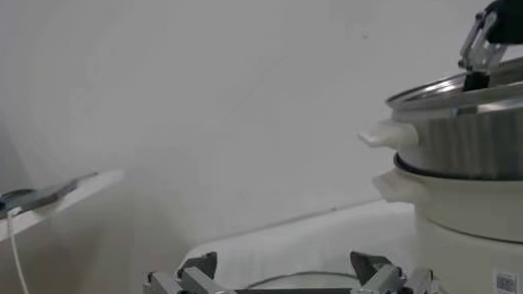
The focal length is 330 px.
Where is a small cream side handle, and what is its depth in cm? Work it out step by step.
Location: (393, 134)
Endpoints: (368, 131), (418, 138)
Size in pixels = √((418 - 368)² + (138 - 131)²) = 50 px
True size ≈ 5.3 cm
Distance from the camera = focal length · true size / size in pixels = 330 · 5.3 / 50 = 35.0 cm
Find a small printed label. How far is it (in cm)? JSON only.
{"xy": [505, 280], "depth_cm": 28.5}
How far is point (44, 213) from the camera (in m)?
0.40
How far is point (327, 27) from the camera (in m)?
0.62
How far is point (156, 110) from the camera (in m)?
0.67
